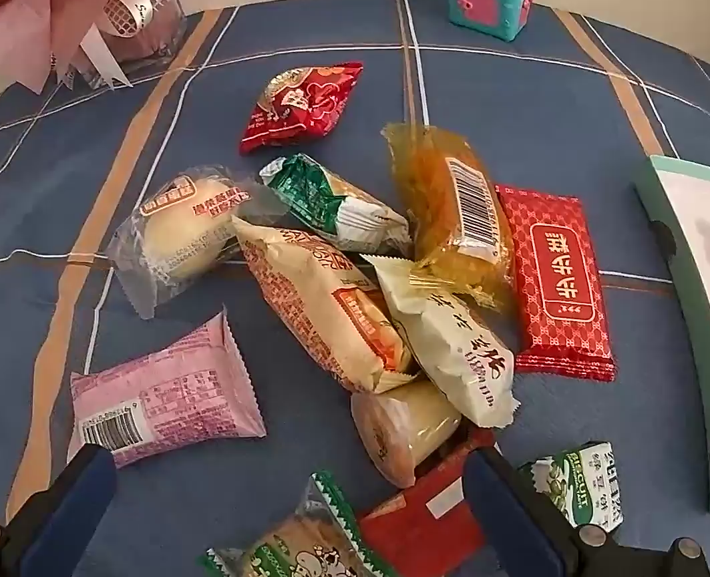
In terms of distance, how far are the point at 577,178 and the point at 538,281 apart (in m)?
0.096

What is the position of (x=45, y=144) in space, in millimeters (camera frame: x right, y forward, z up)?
(-308, 315, 161)

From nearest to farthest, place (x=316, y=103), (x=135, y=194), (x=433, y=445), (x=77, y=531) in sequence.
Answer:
1. (x=77, y=531)
2. (x=433, y=445)
3. (x=316, y=103)
4. (x=135, y=194)

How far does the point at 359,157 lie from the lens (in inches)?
9.95

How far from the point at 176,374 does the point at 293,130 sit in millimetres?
158

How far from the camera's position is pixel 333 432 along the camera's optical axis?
179mm

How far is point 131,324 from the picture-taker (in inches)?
8.28

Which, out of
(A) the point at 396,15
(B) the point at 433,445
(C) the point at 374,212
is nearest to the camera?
(B) the point at 433,445

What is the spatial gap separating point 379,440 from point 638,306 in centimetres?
17.0

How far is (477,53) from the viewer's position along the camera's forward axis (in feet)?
0.985

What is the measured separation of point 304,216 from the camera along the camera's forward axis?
17.9cm

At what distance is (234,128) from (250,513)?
25.4cm

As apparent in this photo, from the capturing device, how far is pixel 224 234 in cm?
18.5

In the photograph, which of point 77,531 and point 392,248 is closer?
point 77,531

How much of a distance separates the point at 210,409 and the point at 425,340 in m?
0.096

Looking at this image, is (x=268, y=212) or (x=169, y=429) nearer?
(x=169, y=429)

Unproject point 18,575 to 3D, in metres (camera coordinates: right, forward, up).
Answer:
(-0.056, 0.039, -0.049)

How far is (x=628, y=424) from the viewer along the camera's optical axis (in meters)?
0.169

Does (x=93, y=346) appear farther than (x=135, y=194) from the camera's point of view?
No

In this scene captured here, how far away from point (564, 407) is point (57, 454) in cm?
27.6

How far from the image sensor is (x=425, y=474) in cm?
14.7

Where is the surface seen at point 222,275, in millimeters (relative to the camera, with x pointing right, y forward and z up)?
(-74, 221, 8)

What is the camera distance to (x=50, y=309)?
0.720ft
